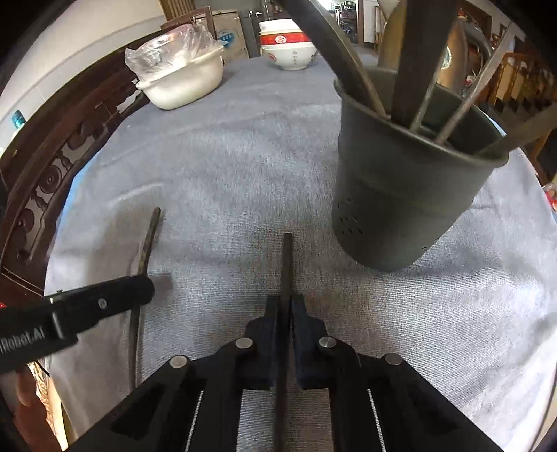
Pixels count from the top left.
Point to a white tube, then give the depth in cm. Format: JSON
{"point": null, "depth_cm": null}

Find a dark chopstick. Give the pixel, then the depth in cm. Format: JSON
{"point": [287, 264], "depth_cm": 14}

What depth does the camera see the spot at pixel (x=459, y=301) at (cm)? Roughly is fine. Format: JSON
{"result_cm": 11}

